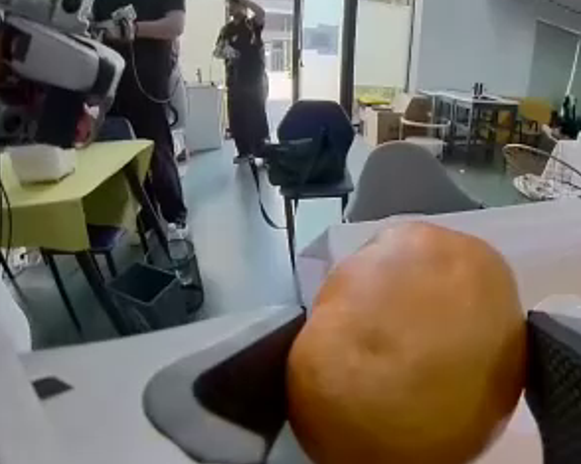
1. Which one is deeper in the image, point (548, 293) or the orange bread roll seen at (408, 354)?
point (548, 293)
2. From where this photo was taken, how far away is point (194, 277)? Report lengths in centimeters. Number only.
153.5
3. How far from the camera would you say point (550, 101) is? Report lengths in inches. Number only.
143.2
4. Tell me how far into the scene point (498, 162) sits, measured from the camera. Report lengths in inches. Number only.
115.3
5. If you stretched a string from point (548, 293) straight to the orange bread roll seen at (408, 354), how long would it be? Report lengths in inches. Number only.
17.7
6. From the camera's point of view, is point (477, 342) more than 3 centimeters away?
yep
